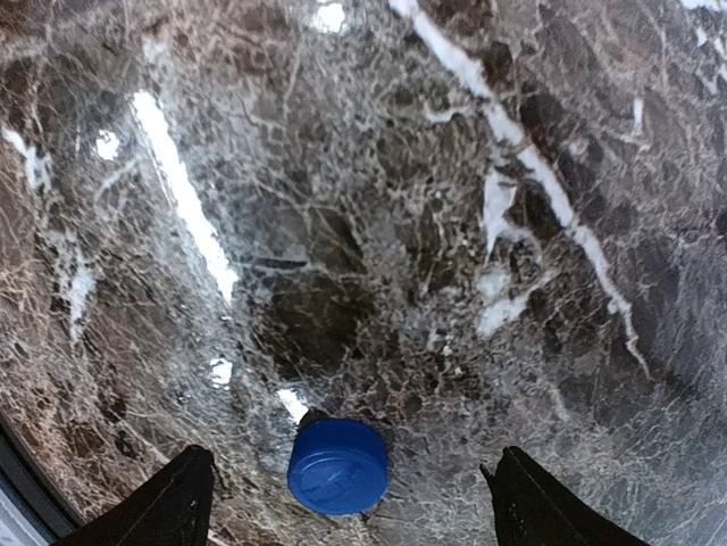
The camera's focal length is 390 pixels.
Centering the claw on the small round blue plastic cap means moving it 0.2 inches to the left and 0.2 inches down.
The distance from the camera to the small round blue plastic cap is 3.9 inches.
